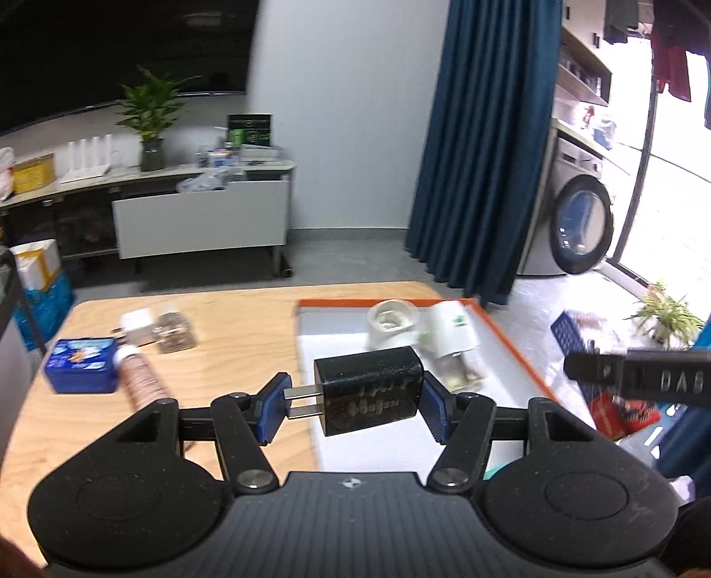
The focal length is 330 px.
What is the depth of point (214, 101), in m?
1.127
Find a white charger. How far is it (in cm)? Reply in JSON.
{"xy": [136, 325], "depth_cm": 31.6}
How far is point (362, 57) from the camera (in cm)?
120.7
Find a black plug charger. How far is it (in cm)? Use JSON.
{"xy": [369, 389], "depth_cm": 12.5}
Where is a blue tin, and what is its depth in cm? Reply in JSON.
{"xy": [82, 365], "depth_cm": 24.0}
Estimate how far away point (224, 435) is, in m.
0.076
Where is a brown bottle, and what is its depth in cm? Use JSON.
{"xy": [142, 378], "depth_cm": 25.3}
